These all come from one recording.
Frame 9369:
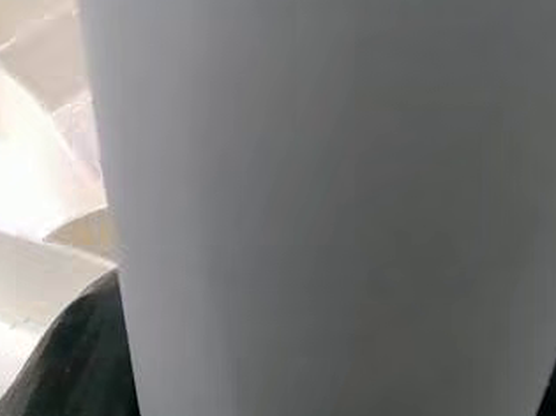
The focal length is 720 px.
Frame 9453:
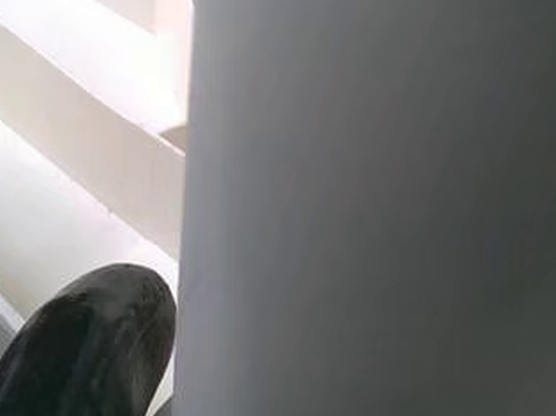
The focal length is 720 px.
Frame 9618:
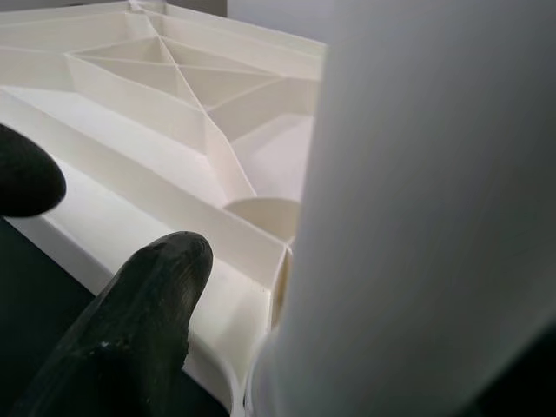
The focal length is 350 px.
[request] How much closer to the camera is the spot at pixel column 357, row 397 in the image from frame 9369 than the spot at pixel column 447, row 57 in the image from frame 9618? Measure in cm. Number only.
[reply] 2.1
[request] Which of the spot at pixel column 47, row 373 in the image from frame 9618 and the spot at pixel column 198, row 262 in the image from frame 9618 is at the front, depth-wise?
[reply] spot at pixel column 47, row 373 in the image from frame 9618
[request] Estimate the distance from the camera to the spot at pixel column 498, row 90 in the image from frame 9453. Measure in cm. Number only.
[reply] 4.7
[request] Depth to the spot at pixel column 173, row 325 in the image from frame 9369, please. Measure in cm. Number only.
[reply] 5.5
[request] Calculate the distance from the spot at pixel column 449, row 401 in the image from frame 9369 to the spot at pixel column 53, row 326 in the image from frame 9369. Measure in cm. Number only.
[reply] 3.8
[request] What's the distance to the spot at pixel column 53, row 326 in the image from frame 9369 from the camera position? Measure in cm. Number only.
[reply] 6.9
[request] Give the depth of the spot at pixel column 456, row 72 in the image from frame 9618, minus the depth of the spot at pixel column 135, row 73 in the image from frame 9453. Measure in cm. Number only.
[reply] -16.4
